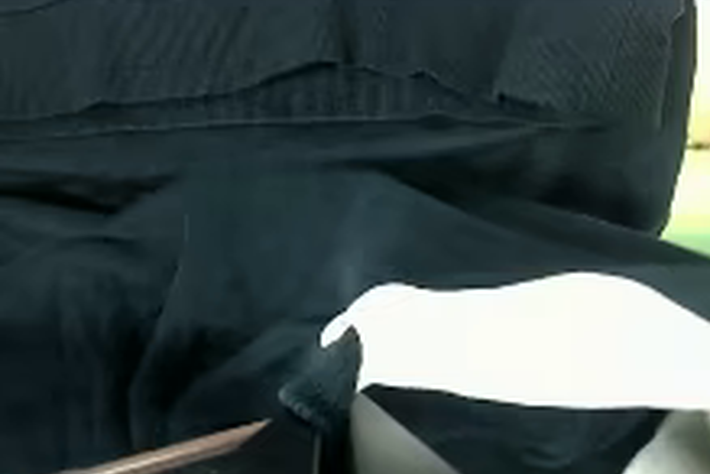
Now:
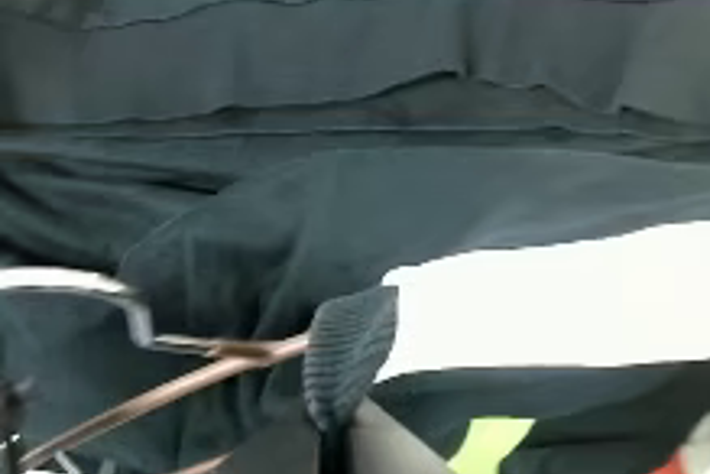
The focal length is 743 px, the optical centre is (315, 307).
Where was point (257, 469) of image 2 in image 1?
on the gripper
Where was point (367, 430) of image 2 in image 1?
on the gripper
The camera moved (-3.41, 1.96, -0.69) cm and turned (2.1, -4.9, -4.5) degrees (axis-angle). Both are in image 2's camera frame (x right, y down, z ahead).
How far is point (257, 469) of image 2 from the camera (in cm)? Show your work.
Same point in image 1: it moves with the camera, so can't triangulate
Depth by eye ≈ 12.0 cm
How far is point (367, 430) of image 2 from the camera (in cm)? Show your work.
Same point in image 1: it moves with the camera, so can't triangulate
Depth by eye ≈ 14.0 cm
